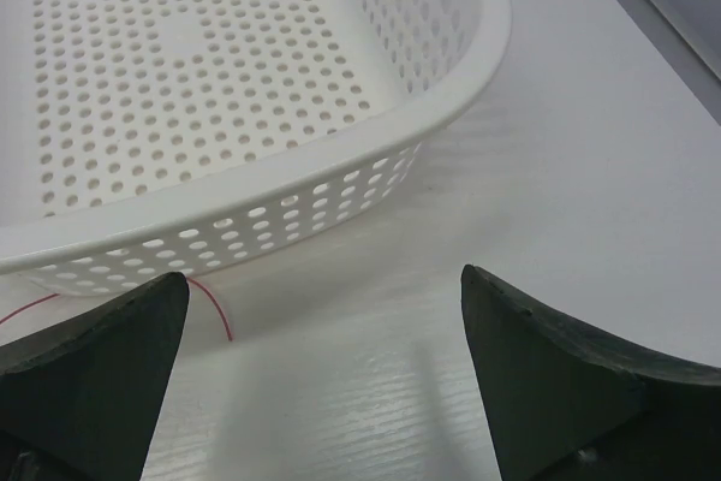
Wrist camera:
<question>the white basket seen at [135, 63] less than 13 centimetres from the end effector fingertips</question>
<answer>No.</answer>
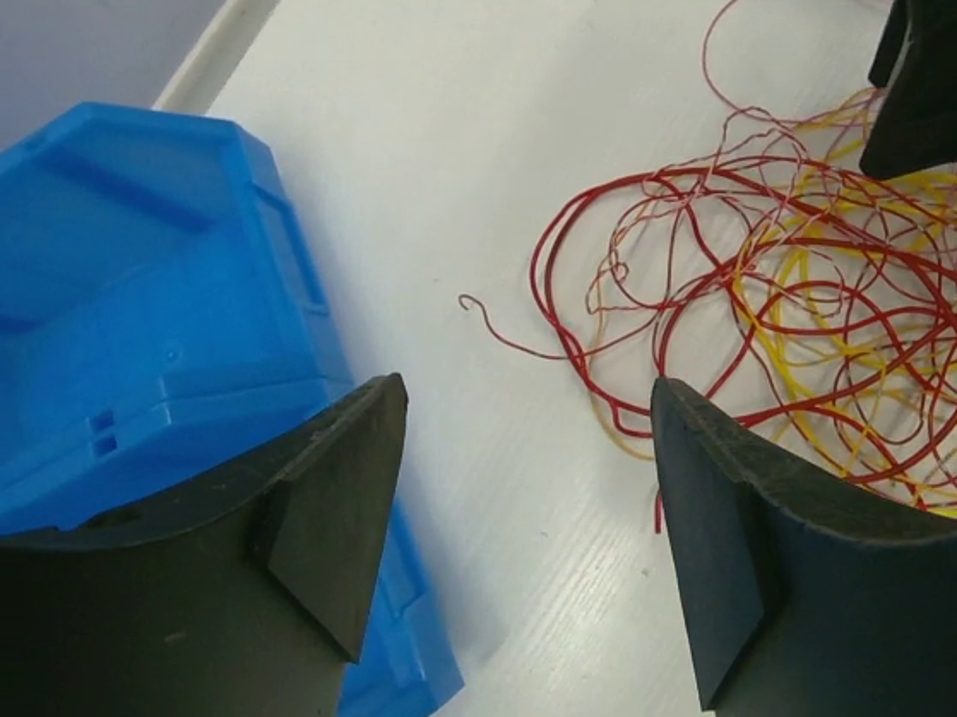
<question>the blue bin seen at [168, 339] less than 65 centimetres from the end effector fingertips</question>
<answer>Yes.</answer>
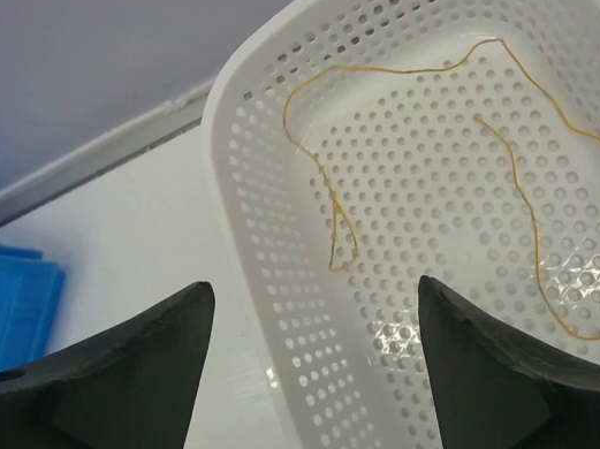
<question>the blue bin seen at [4, 317] less than 30 centimetres from the end effector fingertips</question>
<answer>No.</answer>
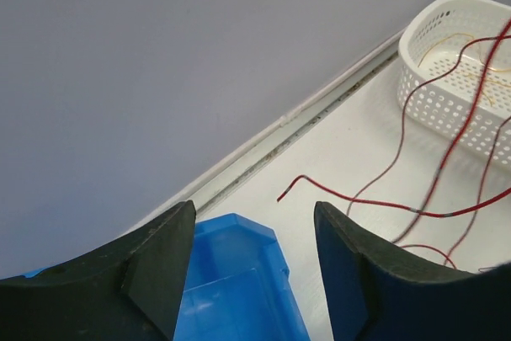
<question>the blue bin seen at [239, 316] less than 50 centimetres from the end effector fingertips</question>
<answer>Yes.</answer>
